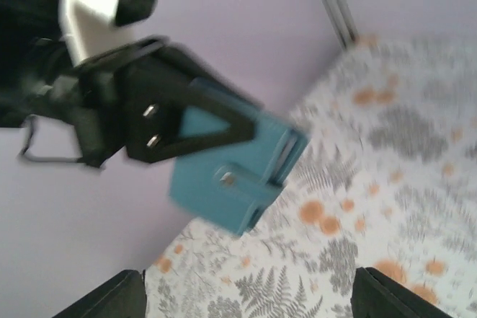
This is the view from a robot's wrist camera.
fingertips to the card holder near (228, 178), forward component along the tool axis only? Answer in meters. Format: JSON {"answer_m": 0.118}
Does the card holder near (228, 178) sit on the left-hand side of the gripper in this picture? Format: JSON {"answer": true}
